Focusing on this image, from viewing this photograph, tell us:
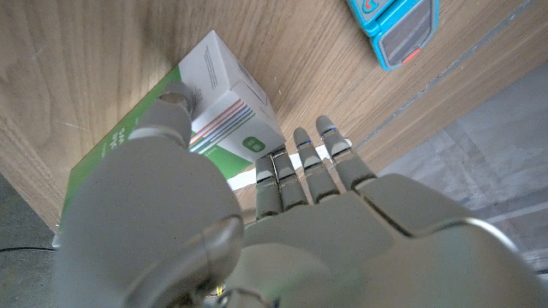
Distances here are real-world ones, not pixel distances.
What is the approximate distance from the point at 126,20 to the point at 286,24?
0.105m

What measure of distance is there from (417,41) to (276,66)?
0.429ft

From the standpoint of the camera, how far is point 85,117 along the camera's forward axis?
15.2 cm

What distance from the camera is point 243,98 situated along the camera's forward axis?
0.108 meters

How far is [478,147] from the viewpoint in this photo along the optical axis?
42.3 cm

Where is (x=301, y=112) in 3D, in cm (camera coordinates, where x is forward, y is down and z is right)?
(23.8, -5.4, 4.0)

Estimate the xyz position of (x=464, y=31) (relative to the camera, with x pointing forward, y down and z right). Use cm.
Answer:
(21.7, -13.4, 22.2)

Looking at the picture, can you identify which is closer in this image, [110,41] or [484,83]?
[110,41]

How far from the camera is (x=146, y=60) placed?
13.4 centimetres

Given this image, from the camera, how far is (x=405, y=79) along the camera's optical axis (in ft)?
0.839

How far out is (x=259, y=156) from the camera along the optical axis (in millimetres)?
146

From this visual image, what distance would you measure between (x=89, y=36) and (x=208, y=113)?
8.6cm

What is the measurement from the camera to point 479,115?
0.423 meters

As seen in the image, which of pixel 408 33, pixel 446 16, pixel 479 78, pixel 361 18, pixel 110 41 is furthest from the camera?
pixel 479 78

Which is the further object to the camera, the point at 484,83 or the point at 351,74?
the point at 484,83

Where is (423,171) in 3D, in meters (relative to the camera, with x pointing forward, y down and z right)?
(0.506, 0.030, 0.408)

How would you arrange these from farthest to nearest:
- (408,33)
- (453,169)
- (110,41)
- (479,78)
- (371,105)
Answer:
(453,169), (479,78), (371,105), (408,33), (110,41)

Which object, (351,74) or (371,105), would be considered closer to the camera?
(351,74)

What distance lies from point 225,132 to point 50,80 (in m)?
0.121

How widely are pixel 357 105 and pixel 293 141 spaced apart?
0.100 m

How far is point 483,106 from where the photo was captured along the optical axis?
418 mm

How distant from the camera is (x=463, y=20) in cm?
20.3

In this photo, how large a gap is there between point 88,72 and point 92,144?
0.073m
